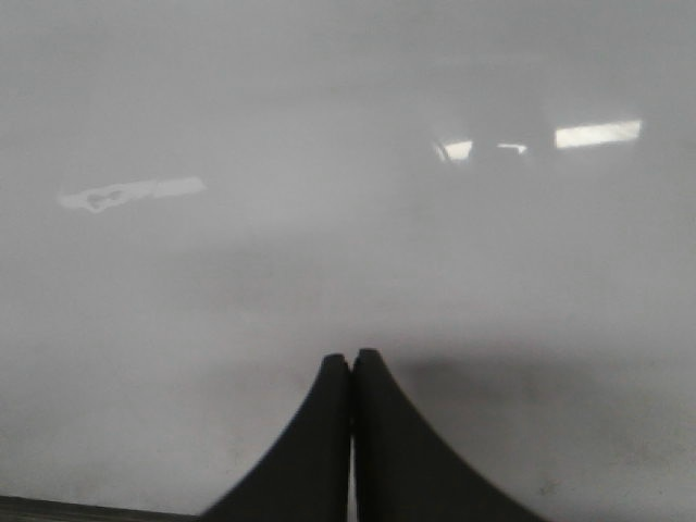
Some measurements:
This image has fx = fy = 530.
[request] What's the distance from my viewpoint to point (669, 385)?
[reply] ~154 millimetres.
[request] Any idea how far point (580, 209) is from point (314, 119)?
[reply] ~79 millimetres.
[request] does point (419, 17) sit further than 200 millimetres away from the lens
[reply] No.
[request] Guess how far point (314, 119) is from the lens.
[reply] ~159 millimetres.
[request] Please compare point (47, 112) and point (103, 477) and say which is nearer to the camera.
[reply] Point (47, 112).
